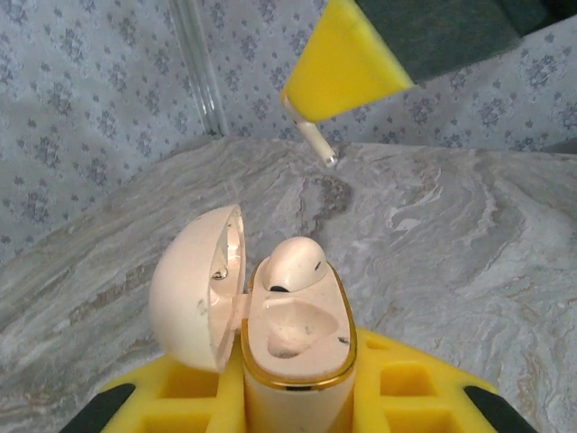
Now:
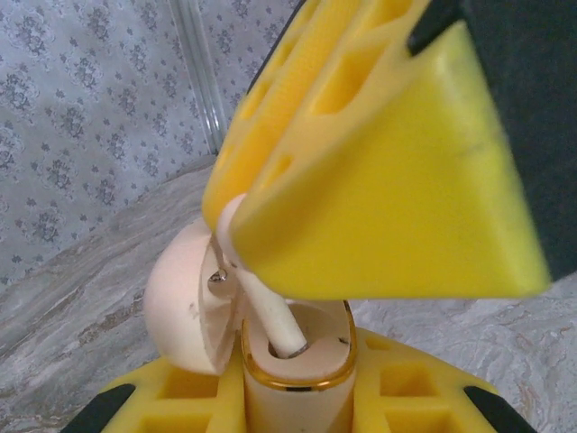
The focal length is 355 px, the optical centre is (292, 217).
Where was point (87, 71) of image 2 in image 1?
[74, 44]
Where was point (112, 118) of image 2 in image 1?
[101, 95]
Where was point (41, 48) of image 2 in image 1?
[24, 17]
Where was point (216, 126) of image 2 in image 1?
[211, 106]
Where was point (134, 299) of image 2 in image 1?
[127, 277]
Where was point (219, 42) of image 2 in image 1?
[212, 16]
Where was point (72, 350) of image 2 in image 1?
[62, 329]
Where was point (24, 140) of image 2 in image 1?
[9, 115]
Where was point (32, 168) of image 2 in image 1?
[18, 145]
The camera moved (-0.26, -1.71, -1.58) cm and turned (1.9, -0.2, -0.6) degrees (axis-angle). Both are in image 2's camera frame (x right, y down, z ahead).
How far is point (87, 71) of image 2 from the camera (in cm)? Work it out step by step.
Match in image 1: (74, 44)
Lens distortion: small
With the camera's turn undone = (74, 44) rotated by (-1.9, 0.2, 0.6) degrees = (81, 56)
Disparity in y = 56 - 71 = -15 px
Pixels from centre = 56 - 217 = -161 px
Depth = (focal length * move down - pixels from centre * move ahead) / disparity = (355 * (-1.71) - (-161) * (-1.58)) / (-15) = (-607.05 - 254.38) / (-15) = -861.43 / (-15) = 57.4 cm
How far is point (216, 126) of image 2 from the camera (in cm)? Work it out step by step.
Match in image 1: (211, 106)
Lens distortion: small
With the camera's turn undone = (211, 106) rotated by (-1.9, 0.2, 0.6) degrees = (214, 118)
Disparity in y = 118 - 126 = -8 px, too small to triangulate
Estimated depth: about 85.7 cm
